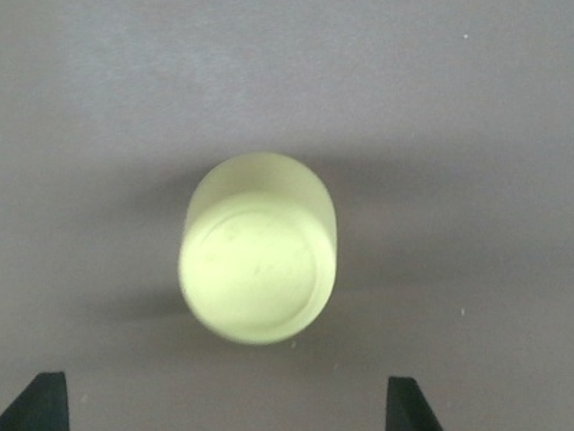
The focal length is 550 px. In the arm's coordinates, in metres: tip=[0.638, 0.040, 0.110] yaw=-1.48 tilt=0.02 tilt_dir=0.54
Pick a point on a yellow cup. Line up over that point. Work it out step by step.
Yellow cup: at (257, 250)
Where the gripper would land: (239, 347)
Error right in the picture ~ 0.007 m
Error up in the picture ~ 0.036 m
Picture right, in the arm's axes = (cos(yaw), sin(yaw)) = (cos(-1.48), sin(-1.48)) = (0.091, -0.996)
Picture up, in the arm's axes = (-sin(yaw), cos(yaw)) = (0.996, 0.091)
Move = error right * picture right + error up * picture up = 0.007 * (0.091, -0.996) + 0.036 * (0.996, 0.091) = (0.036, -0.004) m
Goal = tip + move = (0.638, 0.040) + (0.036, -0.004) = (0.674, 0.036) m
Distance to move = sqrt(0.036**2 + (-0.004)**2) = 0.036 m
Lined up before moving (within 0.02 m)? 0.036 >= 0.02, so no
